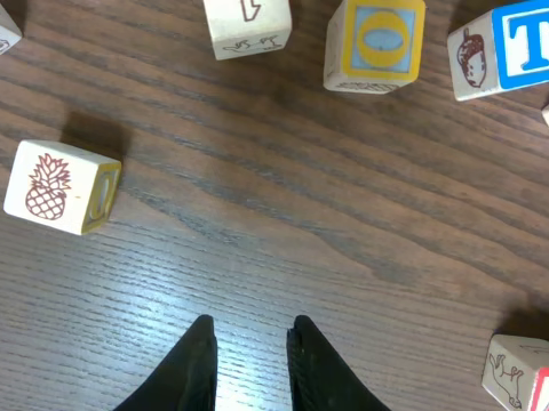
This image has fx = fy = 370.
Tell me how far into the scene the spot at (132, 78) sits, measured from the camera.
around 0.160 m
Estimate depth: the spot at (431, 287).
around 0.187 m
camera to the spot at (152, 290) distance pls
around 0.173 m
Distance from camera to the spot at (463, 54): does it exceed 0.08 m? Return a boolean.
true
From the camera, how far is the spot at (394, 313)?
around 0.187 m
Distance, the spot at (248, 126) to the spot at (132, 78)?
around 0.056 m
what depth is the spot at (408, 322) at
around 0.188 m
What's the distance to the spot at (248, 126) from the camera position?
around 0.167 m
